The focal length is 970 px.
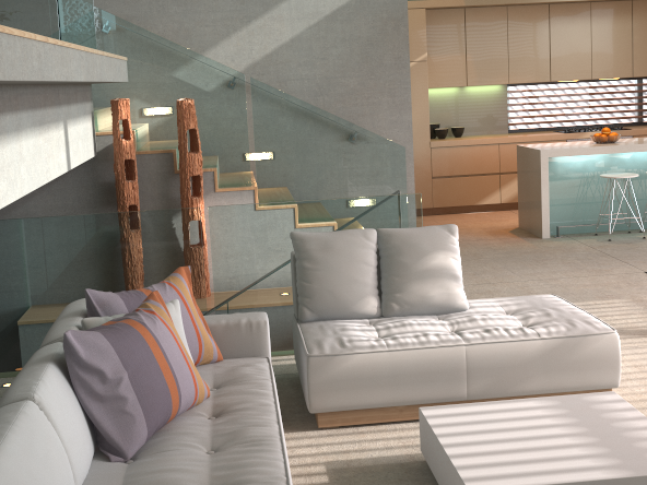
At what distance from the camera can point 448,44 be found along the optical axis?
457 inches

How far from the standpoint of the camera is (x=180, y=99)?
7.63 m

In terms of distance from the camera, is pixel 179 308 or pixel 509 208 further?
pixel 509 208

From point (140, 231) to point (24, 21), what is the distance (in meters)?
1.56

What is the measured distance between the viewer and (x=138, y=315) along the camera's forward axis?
385 centimetres

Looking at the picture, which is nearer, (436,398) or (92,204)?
(436,398)

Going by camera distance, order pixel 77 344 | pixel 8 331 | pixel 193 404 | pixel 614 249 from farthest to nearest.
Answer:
pixel 614 249 > pixel 8 331 > pixel 193 404 > pixel 77 344

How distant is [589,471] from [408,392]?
133cm

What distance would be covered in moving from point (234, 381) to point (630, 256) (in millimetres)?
5378

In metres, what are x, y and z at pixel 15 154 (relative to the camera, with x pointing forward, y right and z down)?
(4.84, -1.55, -0.44)

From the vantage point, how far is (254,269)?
6013 mm

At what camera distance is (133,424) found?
359 cm

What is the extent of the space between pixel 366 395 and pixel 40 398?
1962mm

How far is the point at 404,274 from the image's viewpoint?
17.6ft

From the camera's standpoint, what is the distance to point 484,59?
11.7 m

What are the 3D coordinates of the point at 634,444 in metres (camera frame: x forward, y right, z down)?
(3.80, 1.21, 0.78)

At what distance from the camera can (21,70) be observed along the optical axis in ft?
12.1

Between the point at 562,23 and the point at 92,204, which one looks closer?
the point at 92,204

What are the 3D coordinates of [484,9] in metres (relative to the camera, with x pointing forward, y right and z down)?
(11.58, 1.95, -2.82)

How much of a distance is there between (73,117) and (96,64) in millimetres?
937

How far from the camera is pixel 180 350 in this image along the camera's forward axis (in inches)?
155

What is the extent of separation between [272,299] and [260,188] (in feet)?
7.14

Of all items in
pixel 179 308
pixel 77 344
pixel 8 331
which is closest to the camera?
pixel 77 344
